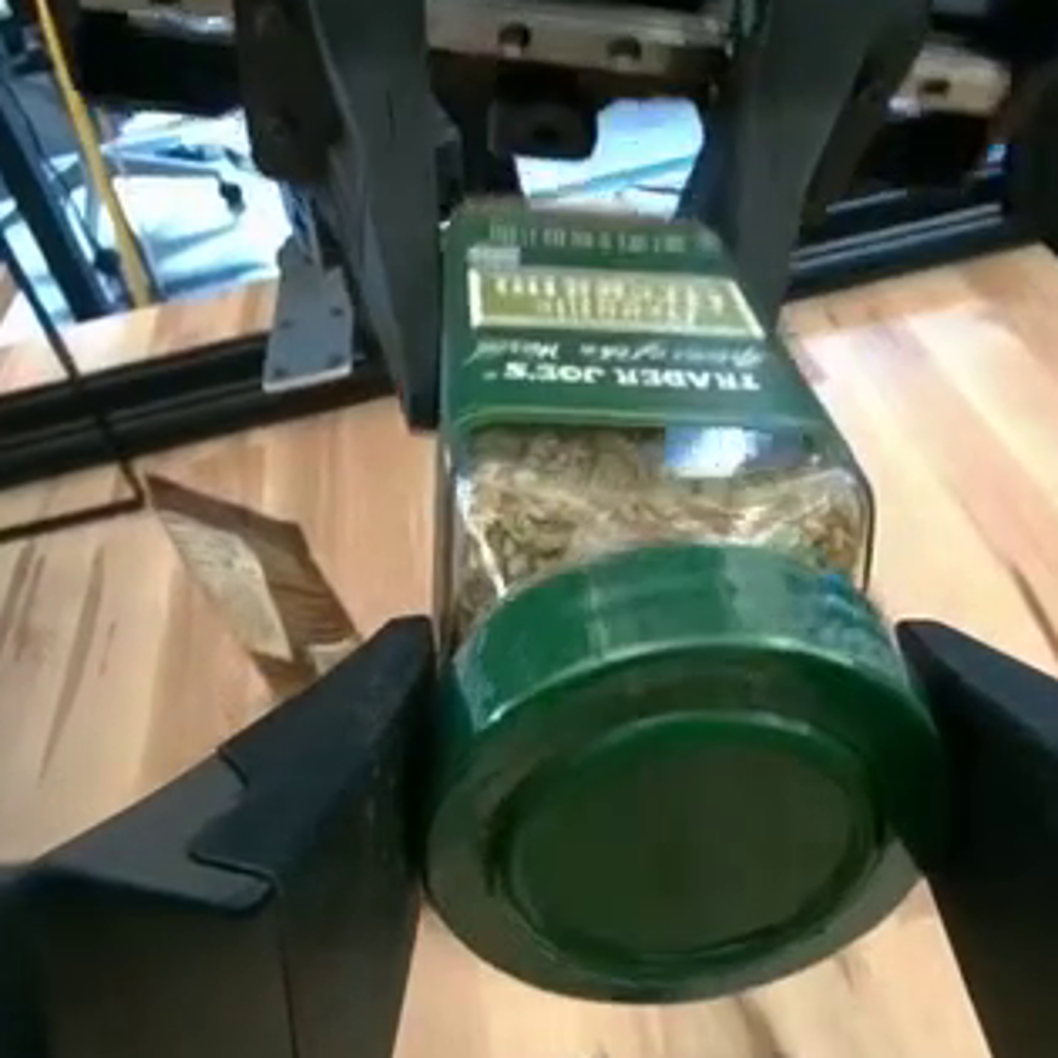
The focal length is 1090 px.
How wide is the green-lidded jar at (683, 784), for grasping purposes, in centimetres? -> 4.0 cm.
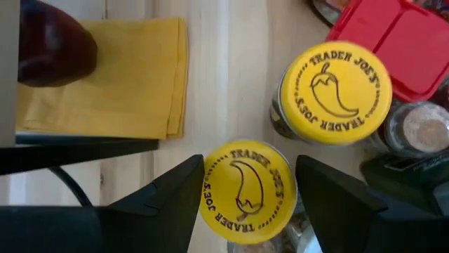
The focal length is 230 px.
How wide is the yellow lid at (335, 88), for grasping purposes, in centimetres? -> 4.8 cm.
